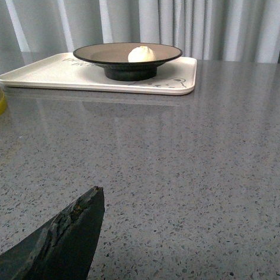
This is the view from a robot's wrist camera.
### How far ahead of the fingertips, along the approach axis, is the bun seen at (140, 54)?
approximately 16.4 inches

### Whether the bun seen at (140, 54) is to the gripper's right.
no

